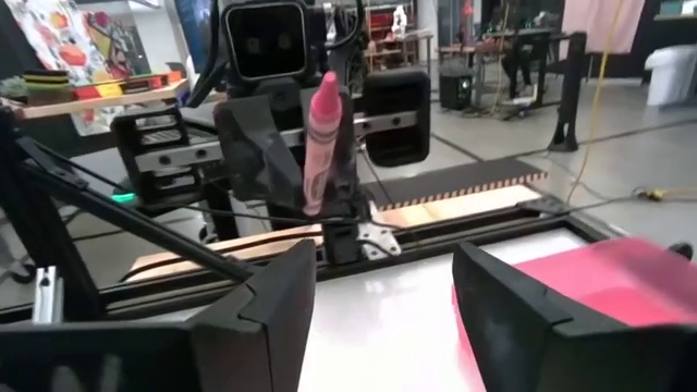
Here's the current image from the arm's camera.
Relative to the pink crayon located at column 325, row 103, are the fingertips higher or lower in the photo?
lower
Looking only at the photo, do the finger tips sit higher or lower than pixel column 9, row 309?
higher
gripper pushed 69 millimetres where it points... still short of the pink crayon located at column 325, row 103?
no
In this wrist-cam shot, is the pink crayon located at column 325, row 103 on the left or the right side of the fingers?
left
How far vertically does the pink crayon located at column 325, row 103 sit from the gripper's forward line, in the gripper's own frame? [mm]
up by 42 millimetres
